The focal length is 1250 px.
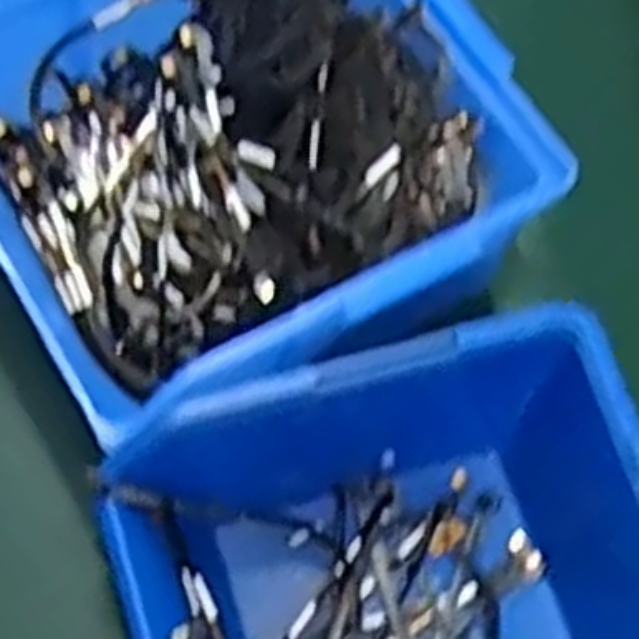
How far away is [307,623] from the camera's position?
12.49 inches

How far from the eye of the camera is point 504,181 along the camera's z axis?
1.072 ft

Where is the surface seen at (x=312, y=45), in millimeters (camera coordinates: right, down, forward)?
(-2, -73, 339)

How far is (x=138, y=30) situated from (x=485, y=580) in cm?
18.2

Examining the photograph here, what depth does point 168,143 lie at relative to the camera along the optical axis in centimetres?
34.3

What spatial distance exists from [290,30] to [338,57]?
1.7 centimetres

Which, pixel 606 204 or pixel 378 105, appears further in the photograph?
pixel 606 204

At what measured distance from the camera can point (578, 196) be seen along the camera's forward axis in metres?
0.392

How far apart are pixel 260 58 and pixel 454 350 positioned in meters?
0.103

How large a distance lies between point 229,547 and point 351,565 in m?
0.033

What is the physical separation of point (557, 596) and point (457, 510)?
0.034 m

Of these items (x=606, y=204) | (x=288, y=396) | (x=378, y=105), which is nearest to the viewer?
(x=288, y=396)

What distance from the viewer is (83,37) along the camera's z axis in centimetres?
35.7

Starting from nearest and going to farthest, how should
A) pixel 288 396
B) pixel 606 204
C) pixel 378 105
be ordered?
pixel 288 396 < pixel 378 105 < pixel 606 204

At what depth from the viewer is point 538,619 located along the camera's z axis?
0.335 m

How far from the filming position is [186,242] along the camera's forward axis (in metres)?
0.346

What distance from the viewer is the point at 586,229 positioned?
387 mm

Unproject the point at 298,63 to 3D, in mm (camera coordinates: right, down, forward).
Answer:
(-6, -68, 338)

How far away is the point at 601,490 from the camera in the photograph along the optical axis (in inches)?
13.10

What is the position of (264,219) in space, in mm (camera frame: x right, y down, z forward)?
(-15, -27, 336)

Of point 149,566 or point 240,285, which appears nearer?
point 149,566

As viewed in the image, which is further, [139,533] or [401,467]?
[401,467]

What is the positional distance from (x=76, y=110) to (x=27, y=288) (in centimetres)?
6.3
